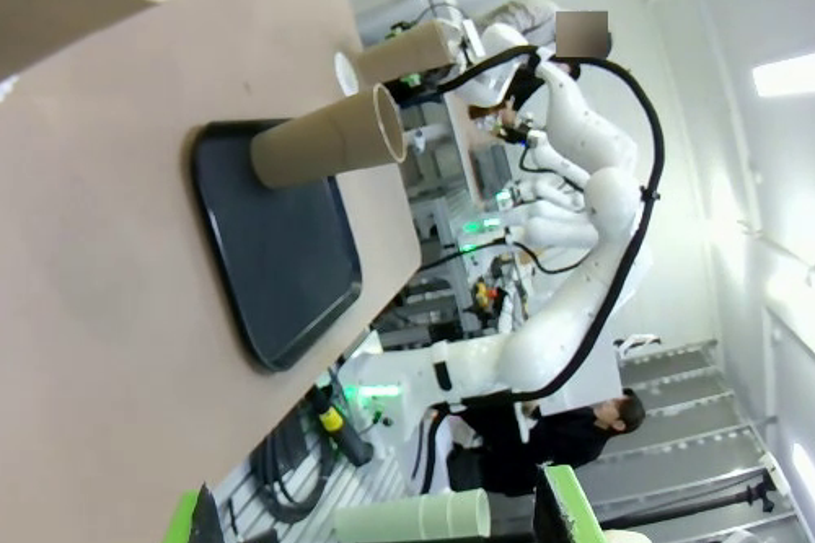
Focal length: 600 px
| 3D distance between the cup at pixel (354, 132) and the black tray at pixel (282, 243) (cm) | 16.3 |
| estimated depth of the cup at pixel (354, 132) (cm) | 59.4 |
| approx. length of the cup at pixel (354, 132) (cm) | 17.0 |
